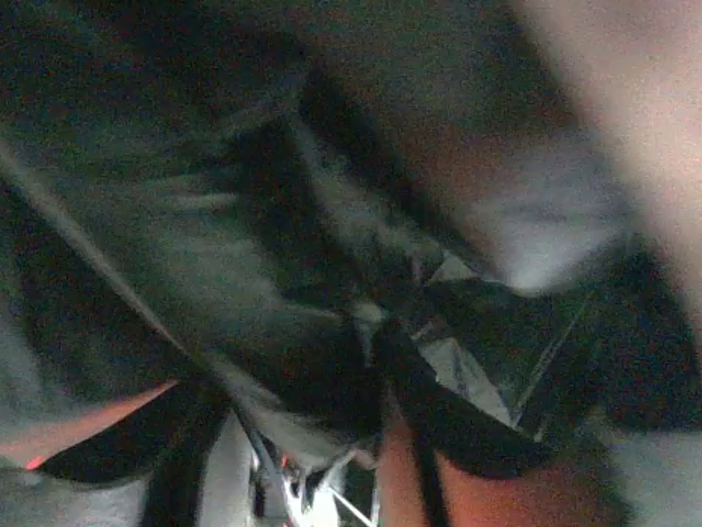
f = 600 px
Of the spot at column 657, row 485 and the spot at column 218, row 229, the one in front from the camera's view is the spot at column 657, row 485.
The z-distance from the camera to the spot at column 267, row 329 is 102 mm.
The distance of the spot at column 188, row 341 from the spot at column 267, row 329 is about 13 mm.
